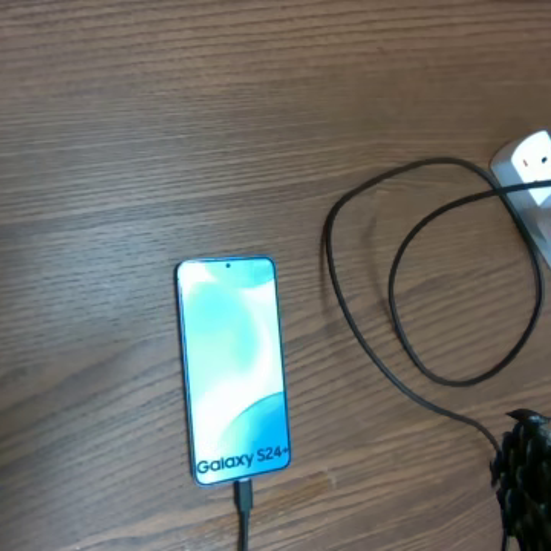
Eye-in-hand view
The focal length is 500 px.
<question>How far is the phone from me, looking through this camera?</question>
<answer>35.9 cm.</answer>
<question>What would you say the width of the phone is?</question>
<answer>7.3 cm.</answer>
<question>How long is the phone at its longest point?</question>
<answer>15.7 cm.</answer>
